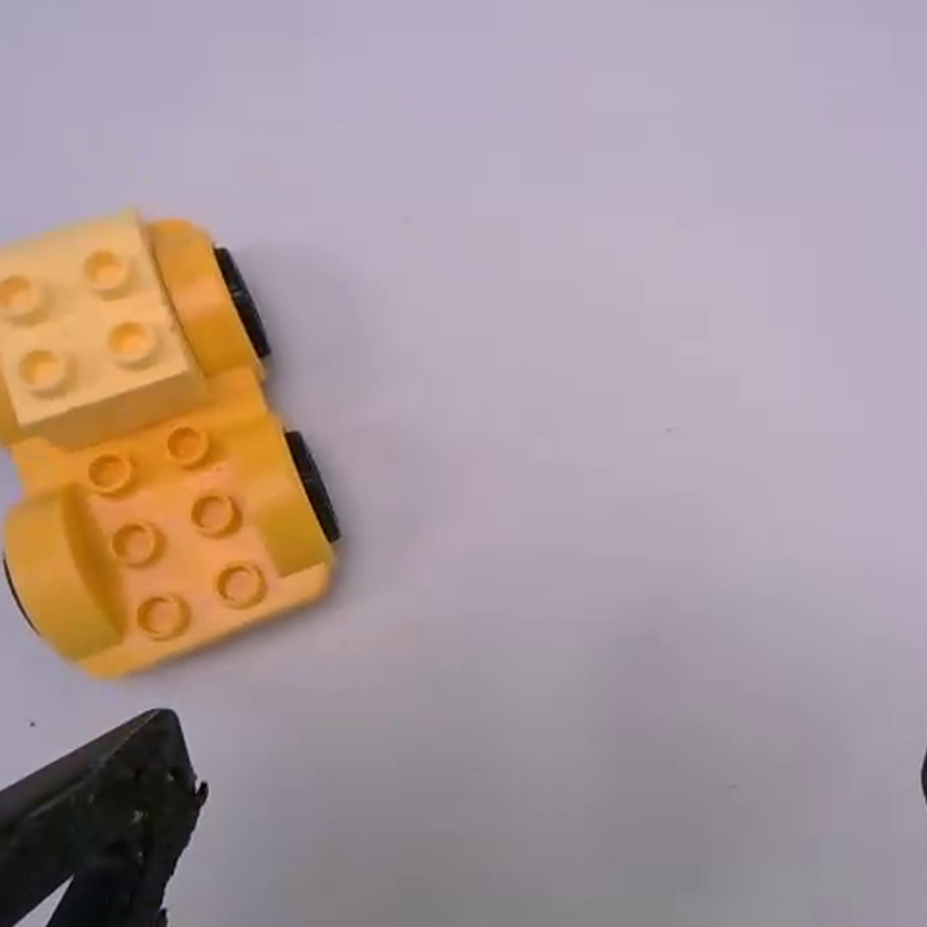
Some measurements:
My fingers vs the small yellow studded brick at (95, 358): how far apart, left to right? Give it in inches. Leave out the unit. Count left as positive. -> 4
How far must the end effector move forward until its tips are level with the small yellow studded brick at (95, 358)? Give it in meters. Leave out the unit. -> 0.07
